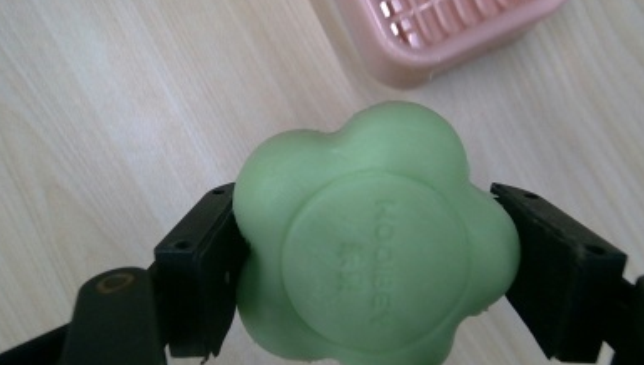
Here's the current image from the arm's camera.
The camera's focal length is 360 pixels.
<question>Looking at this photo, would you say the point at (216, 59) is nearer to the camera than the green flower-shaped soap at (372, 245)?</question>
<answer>no</answer>
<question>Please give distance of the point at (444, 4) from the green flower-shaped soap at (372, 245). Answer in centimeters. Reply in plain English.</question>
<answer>Around 13.2 centimeters.</answer>
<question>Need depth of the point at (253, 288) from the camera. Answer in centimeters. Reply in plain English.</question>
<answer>The depth is 7.2 centimeters.</answer>
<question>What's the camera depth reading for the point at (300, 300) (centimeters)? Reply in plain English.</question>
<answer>Maybe 6.5 centimeters.</answer>
